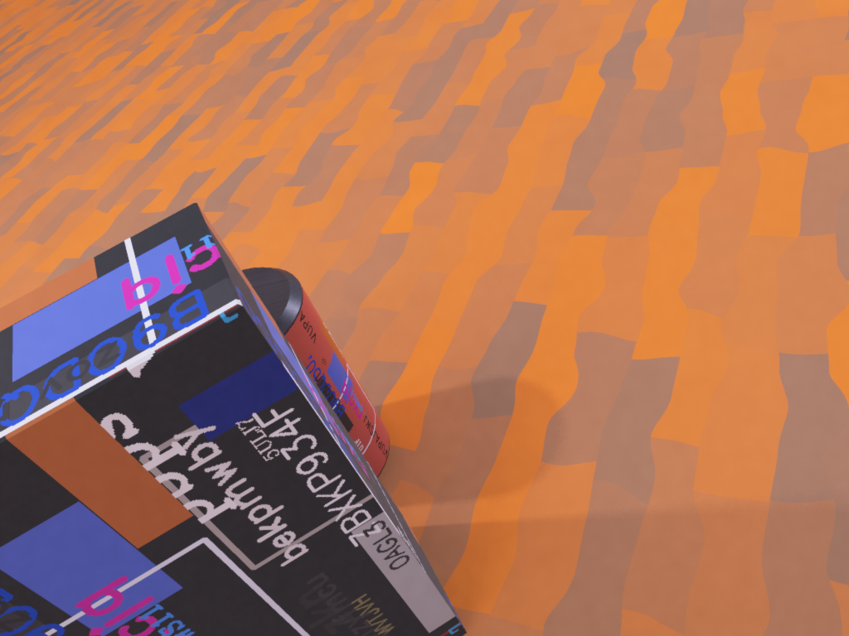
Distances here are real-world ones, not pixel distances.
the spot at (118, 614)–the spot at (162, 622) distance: 0.6in
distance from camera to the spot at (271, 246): 23.2in
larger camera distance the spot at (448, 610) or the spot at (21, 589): the spot at (448, 610)
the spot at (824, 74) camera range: 20.3in
